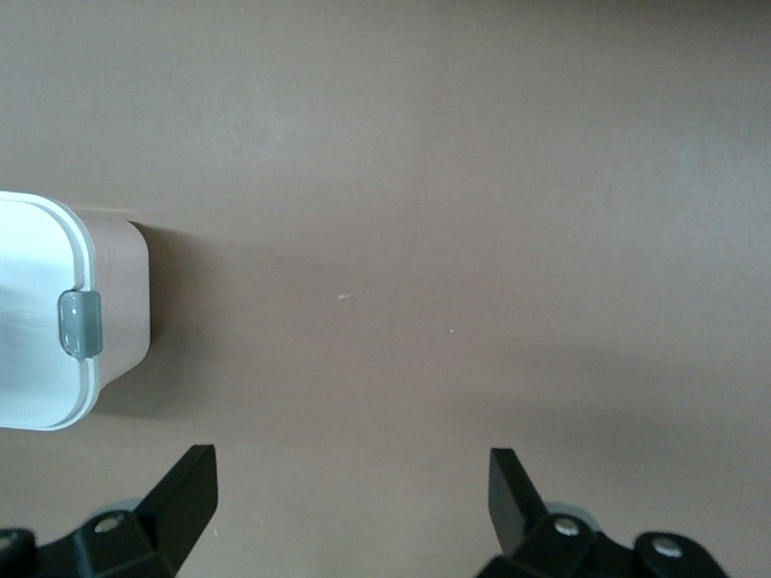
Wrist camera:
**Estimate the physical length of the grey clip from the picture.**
The object referred to as the grey clip is roughly 6.8 centimetres long.

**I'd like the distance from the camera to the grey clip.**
Looking through the camera, the grey clip is about 43.9 centimetres away.

